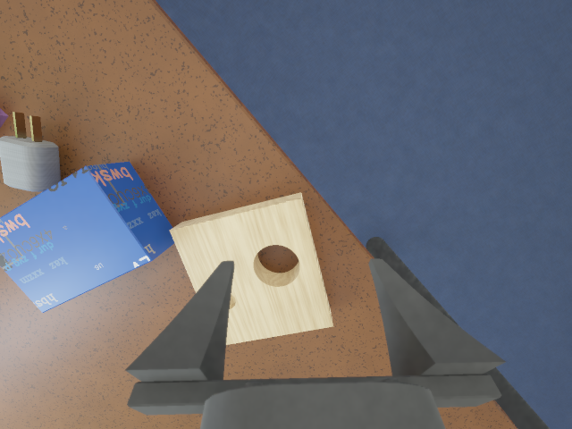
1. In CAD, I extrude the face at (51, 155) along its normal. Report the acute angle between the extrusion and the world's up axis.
Around 89 deg
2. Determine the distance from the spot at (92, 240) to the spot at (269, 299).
Around 141 mm
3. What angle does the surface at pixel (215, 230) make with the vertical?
Around 90 deg
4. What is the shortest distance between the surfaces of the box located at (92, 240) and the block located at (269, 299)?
Around 8 mm
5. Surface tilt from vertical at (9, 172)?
Around 88 deg
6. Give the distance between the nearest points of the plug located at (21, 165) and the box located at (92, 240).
Around 8 mm
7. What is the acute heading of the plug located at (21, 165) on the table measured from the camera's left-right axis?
Around 78 deg
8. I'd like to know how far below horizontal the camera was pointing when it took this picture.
Around 73 deg
